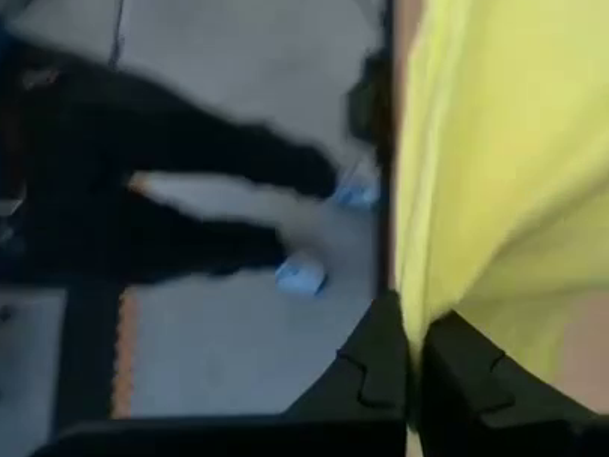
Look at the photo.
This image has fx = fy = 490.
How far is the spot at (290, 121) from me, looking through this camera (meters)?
1.622 m
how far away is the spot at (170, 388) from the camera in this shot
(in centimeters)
169.4 cm
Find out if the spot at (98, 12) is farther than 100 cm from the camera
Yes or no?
Yes
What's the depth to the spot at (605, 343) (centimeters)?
31.0 cm
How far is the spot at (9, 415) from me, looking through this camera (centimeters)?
220.7 cm
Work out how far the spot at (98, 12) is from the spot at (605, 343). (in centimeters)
272.5 cm
